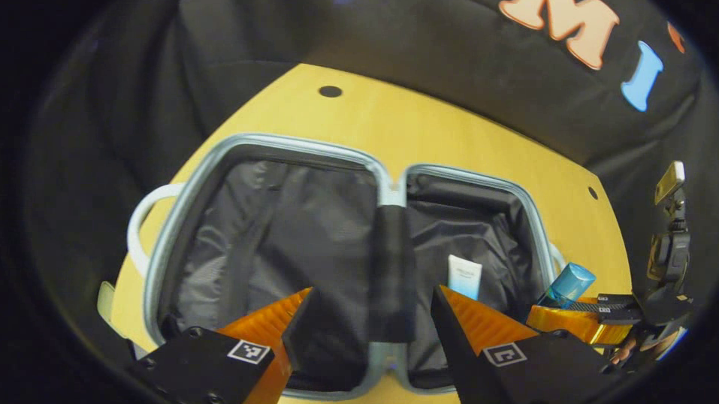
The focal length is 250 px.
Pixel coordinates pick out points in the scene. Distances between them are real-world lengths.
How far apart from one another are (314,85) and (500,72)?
0.47 m

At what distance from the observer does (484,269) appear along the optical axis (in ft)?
1.01

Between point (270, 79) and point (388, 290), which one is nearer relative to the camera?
point (388, 290)

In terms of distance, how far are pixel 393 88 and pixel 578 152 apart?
0.70 m

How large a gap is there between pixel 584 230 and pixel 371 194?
0.59 metres

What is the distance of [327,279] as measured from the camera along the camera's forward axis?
0.758ft

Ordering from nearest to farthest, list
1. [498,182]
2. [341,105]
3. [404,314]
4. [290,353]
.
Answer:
[290,353] < [404,314] < [498,182] < [341,105]

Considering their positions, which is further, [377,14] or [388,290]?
[377,14]

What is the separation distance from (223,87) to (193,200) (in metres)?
0.62

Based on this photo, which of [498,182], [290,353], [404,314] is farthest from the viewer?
[498,182]

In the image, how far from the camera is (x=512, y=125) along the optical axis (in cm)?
57.7

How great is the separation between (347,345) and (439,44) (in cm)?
65.2

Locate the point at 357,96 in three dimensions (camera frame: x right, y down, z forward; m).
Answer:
(-0.008, -0.281, 0.516)

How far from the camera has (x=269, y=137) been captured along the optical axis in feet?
0.97

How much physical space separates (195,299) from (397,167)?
0.37 m

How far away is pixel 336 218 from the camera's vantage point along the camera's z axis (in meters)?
0.28

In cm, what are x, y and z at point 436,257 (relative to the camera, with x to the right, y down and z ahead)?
(10.4, 8.7, 30.6)

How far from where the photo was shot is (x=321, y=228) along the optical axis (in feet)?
0.88

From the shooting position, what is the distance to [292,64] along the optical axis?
55.1 centimetres

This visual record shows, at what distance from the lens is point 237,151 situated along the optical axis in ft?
0.96

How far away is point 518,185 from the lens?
12.79 inches

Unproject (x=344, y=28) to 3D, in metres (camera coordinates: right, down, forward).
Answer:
(-0.048, -0.468, 0.434)

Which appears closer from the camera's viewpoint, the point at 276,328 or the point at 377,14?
the point at 276,328
